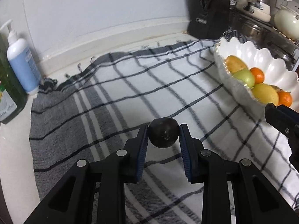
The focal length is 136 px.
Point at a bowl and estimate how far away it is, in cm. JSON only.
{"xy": [260, 60], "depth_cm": 32.8}
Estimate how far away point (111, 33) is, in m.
0.328
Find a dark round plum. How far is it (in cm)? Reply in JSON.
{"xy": [163, 135], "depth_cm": 10.9}
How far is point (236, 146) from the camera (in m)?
0.180
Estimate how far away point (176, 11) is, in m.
0.421
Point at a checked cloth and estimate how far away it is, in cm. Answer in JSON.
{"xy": [143, 84], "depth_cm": 25.9}
